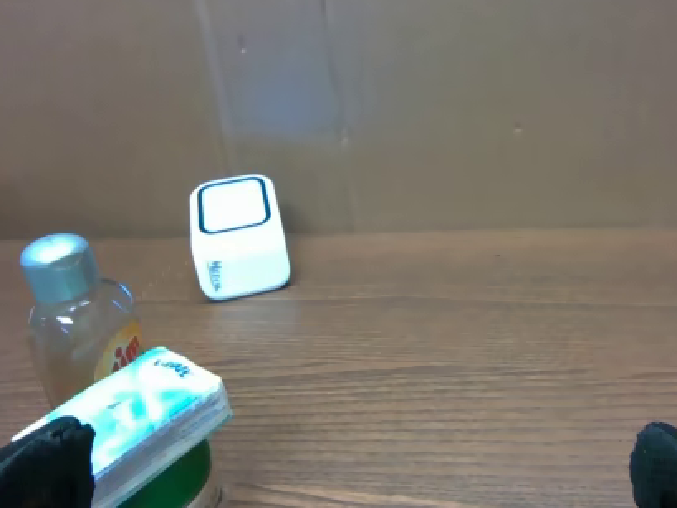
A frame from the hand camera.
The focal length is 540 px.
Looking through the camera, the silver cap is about 256 millimetres away.
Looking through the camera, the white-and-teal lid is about 218 millimetres away.
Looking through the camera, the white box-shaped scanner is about 521 millimetres away.
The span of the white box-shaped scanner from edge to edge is 89 millimetres.
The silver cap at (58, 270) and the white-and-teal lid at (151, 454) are 103 millimetres apart.
